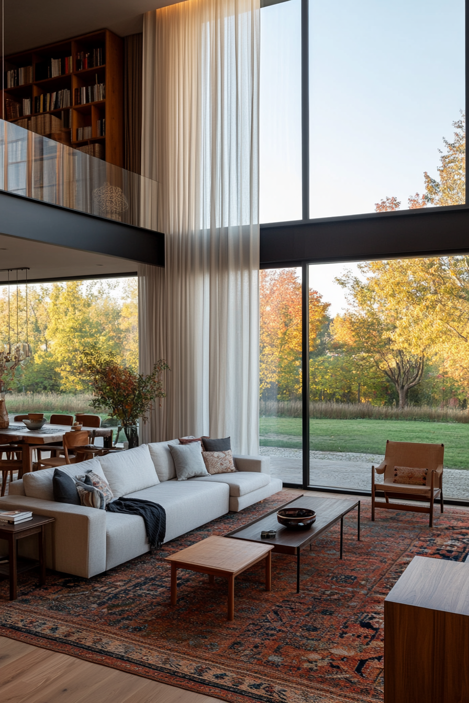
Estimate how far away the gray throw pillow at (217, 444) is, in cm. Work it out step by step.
Edges: (202, 443), (230, 443)
Actual size ≈ 31.7 cm
Size in the image = 230 − 202 = 28 px
Focal length ≈ 580 px
Distance from the camera = focal length × actual size ÷ size in the image = 580 × 31.7 ÷ 28 = 656.6 cm
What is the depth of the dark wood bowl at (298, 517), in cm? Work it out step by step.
Edges: (277, 518), (315, 518)
Actual size ≈ 29.6 cm
Size in the image = 315 − 277 = 38 px
Distance from the camera = focal length × actual size ÷ size in the image = 580 × 29.6 ÷ 38 = 451.8 cm
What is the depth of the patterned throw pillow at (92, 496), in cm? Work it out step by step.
Edges: (76, 481), (104, 508)
Actual size ≈ 31.0 cm
Size in the image = √((104 − 76)² + (508 − 481)²) = 39 px
Distance from the camera = focal length × actual size ÷ size in the image = 580 × 31.0 ÷ 39 = 461.0 cm
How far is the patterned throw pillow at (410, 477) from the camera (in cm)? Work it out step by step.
Edges: (394, 474), (426, 477)
Actual size ≈ 33.5 cm
Size in the image = √((426 − 394)² + (477 − 474)²) = 32 px
Distance from the camera = focal length × actual size ÷ size in the image = 580 × 33.5 ÷ 32 = 607.2 cm
